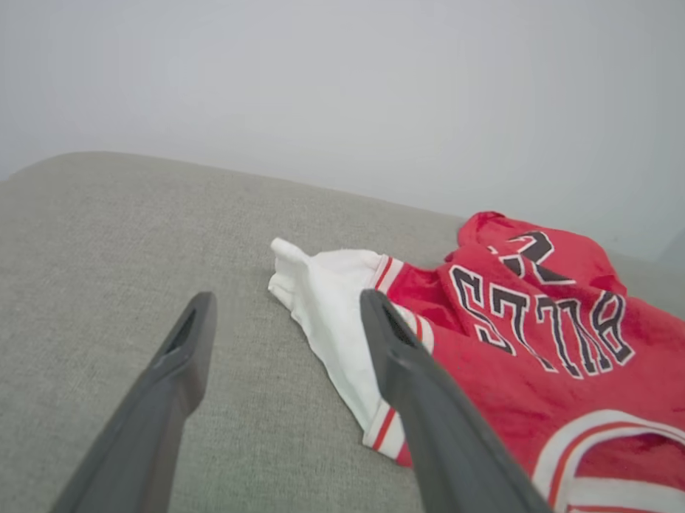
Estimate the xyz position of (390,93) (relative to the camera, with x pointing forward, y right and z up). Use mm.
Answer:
(491, 63, 216)

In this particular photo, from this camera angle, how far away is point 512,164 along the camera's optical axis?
57.2cm

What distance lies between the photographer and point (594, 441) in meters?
0.224

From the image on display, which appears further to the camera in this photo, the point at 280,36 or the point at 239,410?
the point at 280,36

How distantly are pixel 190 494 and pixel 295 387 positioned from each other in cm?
7.6

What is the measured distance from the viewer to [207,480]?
6.62 inches

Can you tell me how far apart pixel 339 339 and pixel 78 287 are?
185 millimetres

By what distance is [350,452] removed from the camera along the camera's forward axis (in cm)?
19.7

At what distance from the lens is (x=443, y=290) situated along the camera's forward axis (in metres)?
0.282

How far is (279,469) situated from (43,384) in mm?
135

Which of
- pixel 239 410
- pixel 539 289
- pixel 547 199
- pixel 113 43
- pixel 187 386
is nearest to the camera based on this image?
pixel 187 386

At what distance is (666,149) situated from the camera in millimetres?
591

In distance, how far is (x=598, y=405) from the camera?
9.87 inches

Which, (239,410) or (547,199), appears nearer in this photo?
(239,410)

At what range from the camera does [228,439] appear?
0.184 m

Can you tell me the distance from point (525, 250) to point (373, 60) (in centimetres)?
30.3

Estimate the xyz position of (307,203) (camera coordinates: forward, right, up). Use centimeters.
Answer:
(40.2, -4.0, 5.9)

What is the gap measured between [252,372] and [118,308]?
0.334ft

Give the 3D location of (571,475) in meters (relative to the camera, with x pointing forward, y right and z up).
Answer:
(0.206, 0.119, -0.115)

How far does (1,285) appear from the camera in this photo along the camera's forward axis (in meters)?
0.219

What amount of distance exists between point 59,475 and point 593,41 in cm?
67.5

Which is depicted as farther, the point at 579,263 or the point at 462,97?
the point at 462,97

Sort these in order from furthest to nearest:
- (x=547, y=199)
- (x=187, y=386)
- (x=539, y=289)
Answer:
1. (x=547, y=199)
2. (x=539, y=289)
3. (x=187, y=386)
